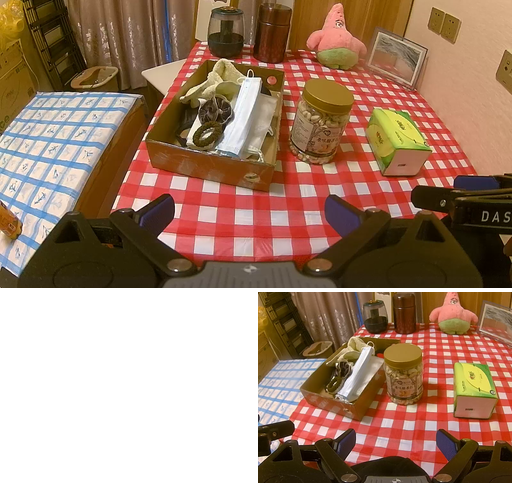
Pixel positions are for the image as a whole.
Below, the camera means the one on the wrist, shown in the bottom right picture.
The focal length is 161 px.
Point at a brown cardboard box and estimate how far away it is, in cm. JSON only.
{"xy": [353, 410], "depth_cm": 37.2}
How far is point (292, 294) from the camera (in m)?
1.610
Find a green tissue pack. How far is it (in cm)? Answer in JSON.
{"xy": [474, 390], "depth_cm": 31.7}
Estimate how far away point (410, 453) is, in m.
0.324
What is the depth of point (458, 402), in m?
0.335
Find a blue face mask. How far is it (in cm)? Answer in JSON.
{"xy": [359, 373], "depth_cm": 45.4}
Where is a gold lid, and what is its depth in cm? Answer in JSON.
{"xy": [402, 354], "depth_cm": 36.7}
